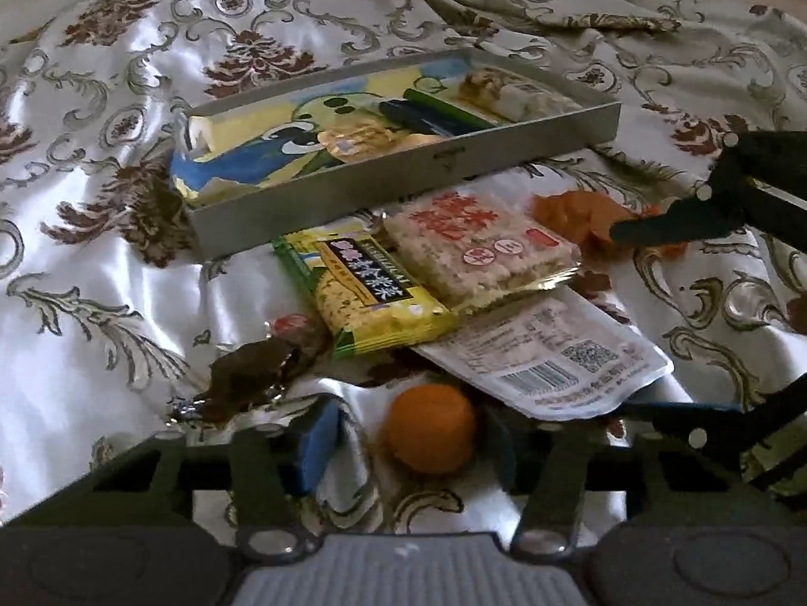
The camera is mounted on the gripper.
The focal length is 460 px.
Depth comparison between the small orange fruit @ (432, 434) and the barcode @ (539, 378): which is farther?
The farther one is the barcode.

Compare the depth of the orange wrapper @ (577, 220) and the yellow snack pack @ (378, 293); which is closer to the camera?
The yellow snack pack is closer.

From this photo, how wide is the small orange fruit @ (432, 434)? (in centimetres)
3.2cm or so.

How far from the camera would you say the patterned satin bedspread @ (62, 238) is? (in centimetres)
Close to 25.2cm.

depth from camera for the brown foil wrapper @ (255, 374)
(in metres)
It's about 0.178m away.

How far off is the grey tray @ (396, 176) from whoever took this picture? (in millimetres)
286mm, roughly.

